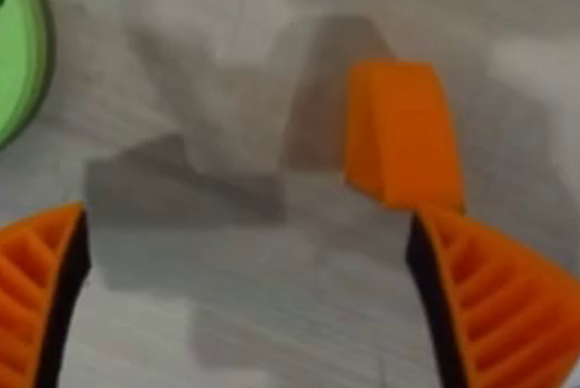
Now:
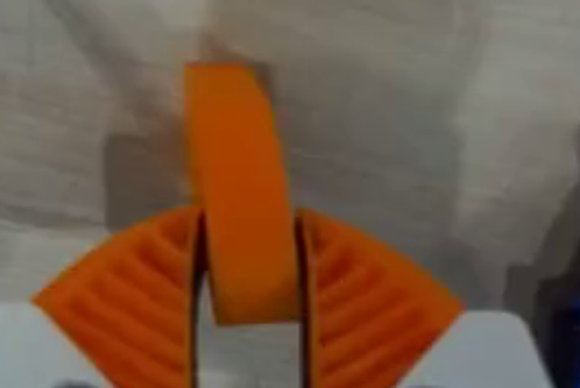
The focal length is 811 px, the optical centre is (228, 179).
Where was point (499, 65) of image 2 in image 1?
out of view
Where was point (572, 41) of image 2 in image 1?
out of view
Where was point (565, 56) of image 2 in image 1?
out of view
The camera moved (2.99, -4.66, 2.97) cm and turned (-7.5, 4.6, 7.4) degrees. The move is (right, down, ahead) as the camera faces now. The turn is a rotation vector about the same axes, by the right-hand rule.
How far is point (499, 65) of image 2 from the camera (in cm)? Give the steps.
Match in image 1: out of view, so can't triangulate
Depth ≈ 25.6 cm
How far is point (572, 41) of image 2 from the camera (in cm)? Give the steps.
Match in image 1: out of view, so can't triangulate
Depth ≈ 25.5 cm
